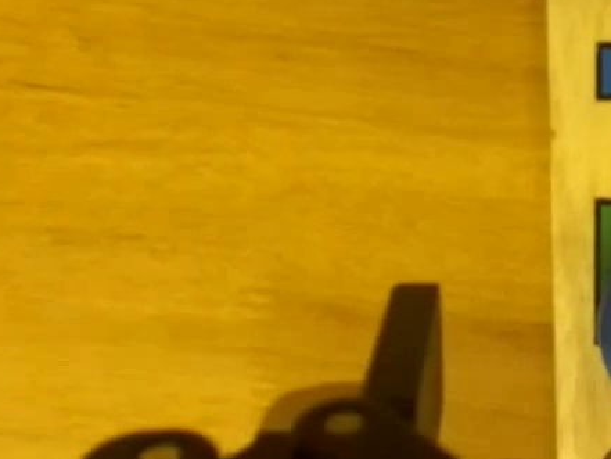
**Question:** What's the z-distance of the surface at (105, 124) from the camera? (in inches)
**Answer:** Roughly 8.0 in from the viewpoint.

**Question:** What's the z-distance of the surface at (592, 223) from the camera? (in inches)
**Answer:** Roughly 7.2 in from the viewpoint.

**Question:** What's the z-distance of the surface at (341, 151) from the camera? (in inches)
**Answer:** Roughly 7.6 in from the viewpoint.

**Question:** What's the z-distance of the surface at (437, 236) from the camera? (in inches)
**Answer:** Roughly 7.6 in from the viewpoint.

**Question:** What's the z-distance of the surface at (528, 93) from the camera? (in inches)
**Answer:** Roughly 7.1 in from the viewpoint.

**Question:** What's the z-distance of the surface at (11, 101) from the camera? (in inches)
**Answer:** Roughly 8.2 in from the viewpoint.

